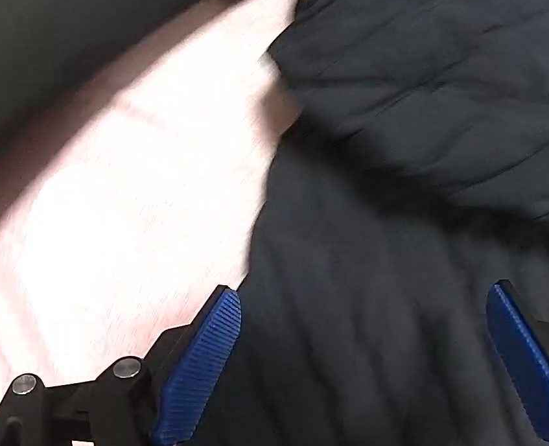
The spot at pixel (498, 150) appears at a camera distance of 11.5 centimeters.
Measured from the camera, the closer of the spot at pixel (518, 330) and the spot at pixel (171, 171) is the spot at pixel (518, 330).
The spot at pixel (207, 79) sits 20.1 centimeters from the camera.
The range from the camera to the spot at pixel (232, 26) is 20.4 centimeters.
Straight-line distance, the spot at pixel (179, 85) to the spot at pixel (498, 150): 16.2 centimeters.
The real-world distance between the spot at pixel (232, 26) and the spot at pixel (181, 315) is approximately 15.5 centimeters.
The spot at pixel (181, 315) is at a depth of 18.6 centimeters.
